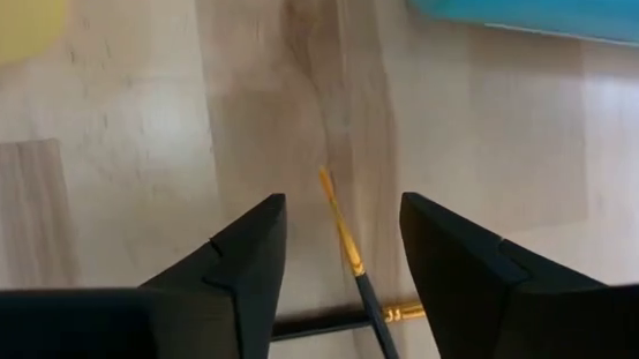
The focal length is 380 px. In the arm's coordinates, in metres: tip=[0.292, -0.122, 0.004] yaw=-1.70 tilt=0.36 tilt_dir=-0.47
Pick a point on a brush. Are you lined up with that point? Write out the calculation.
Brush: at (352, 254)
Going straight down, the gripper lands at: (342, 203)
Offset right in the picture ≈ 0.003 m
Offset up in the picture ≈ -0.017 m
Picture right, in the arm's axes = (cos(yaw), sin(yaw)) = (cos(-1.70), sin(-1.70)) = (-0.129, -0.992)
Picture up, in the arm's axes = (-sin(yaw), cos(yaw)) = (0.992, -0.129)
Move = offset right × picture right + offset up × picture up = 0.003 × (-0.129, -0.992) + (-0.017) × (0.992, -0.129) = (-0.017, -0.001) m
Goal = tip + move = (0.292, -0.122) + (-0.017, -0.001) = (0.275, -0.123) m
Length of the move = √((-0.017)² + (-0.001)²) = 0.017 m
Lined up (within 0.02 m)? 0.017 < 0.02, so yes
